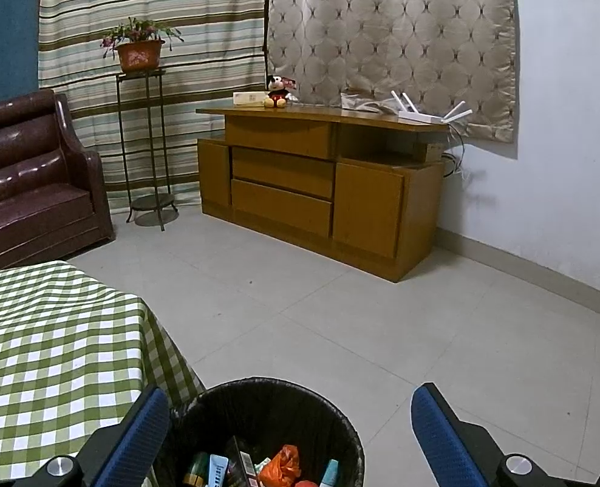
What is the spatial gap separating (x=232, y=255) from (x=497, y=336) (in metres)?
1.216

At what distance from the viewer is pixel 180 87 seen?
2.158 meters

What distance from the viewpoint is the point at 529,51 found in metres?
1.297

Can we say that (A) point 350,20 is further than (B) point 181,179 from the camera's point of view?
No

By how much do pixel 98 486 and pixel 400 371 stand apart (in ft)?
3.717

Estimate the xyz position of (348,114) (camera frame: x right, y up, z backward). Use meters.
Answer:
(0.206, 0.558, -1.548)

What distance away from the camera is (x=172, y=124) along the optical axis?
7.120 feet

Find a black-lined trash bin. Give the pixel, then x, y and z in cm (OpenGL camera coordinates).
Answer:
[340, 448], at (4.5, -22.0, -36.3)

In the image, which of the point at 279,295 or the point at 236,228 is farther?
the point at 236,228

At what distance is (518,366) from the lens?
1.087 metres

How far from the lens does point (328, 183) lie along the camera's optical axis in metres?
1.592

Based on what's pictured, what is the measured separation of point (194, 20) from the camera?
79.61 inches

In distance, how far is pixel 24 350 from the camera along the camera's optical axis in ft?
0.970

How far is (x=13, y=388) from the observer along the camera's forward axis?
0.251 m

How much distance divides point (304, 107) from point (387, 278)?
97.8 centimetres

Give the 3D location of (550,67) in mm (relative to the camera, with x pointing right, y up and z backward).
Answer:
(1093, 821, -1263)

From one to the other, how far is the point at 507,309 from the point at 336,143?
996 millimetres

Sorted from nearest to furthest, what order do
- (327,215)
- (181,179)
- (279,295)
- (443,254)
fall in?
(279,295), (327,215), (443,254), (181,179)
